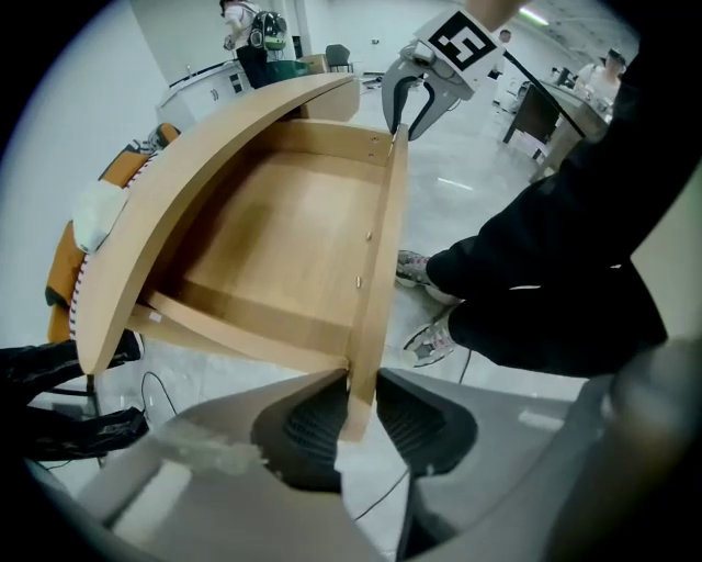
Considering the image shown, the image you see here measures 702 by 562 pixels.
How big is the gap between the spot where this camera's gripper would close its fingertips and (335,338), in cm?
6.9

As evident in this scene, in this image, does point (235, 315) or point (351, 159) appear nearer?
point (235, 315)

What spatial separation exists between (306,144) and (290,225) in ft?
0.59

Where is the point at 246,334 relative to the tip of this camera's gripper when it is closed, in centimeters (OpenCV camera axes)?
(-9.3, -1.5, 0.2)

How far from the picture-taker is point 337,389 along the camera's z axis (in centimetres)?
9.0

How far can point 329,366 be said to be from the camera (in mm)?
114

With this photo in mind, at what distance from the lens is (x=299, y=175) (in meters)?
0.24

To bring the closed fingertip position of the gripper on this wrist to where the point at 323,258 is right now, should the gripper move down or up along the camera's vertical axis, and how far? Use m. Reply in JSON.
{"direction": "up", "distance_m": 0.085}

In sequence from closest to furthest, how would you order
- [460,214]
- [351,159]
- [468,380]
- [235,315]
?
[235,315], [351,159], [468,380], [460,214]

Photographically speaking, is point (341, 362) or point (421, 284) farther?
point (421, 284)

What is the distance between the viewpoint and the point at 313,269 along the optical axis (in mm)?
193

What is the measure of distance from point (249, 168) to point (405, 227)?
536 mm

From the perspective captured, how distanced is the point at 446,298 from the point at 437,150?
101.6cm

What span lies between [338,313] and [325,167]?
251 mm

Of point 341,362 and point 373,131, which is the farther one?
point 373,131

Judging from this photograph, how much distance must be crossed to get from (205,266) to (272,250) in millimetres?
99

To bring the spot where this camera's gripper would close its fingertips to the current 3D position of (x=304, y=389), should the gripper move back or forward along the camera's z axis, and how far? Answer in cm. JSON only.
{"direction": "back", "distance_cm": 3.5}

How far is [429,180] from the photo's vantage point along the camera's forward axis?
2.346 feet

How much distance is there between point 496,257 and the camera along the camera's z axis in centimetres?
25.0

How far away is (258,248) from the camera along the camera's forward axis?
0.19 metres

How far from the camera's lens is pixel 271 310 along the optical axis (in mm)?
172

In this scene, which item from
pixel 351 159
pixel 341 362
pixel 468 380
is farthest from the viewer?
pixel 468 380

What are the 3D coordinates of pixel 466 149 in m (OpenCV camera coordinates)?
(0.817, -0.995, 0.879)

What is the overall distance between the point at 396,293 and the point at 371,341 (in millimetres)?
431

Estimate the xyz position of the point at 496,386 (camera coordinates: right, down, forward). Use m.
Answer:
(0.495, 0.362, 0.421)

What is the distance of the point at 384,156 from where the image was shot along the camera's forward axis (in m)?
0.25

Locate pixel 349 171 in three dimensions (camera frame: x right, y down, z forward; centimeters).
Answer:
(-1.1, -19.6, 25.4)
